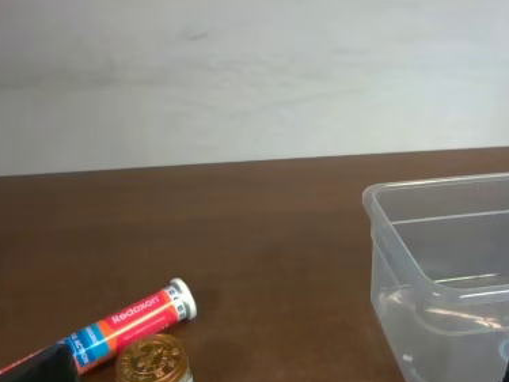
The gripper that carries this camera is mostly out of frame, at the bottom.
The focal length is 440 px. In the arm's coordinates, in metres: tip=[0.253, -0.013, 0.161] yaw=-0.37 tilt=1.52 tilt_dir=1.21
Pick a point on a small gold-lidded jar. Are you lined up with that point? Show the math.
Small gold-lidded jar: at (154, 377)
Where the gripper would land if lowered straight down: below the image
Gap right in the image ~ -0.080 m
Gap up in the image ~ 0.100 m
Image right, in the arm's axes = (cos(yaw), sin(yaw)) = (cos(-0.37), sin(-0.37)) = (0.932, -0.362)
Image up, in the arm's axes = (-sin(yaw), cos(yaw)) = (0.362, 0.932)
Move = gap right * image right + gap up * image up = -0.080 * (0.932, -0.362) + 0.100 * (0.362, 0.932) = (-0.038, 0.122) m
Target = tip + move = (0.253, -0.013) + (-0.038, 0.122) = (0.215, 0.109) m
Distance to move = sqrt((-0.038)**2 + 0.122**2) = 0.128 m
Lined up (within 0.02 m)? 0.128 >= 0.02, so no
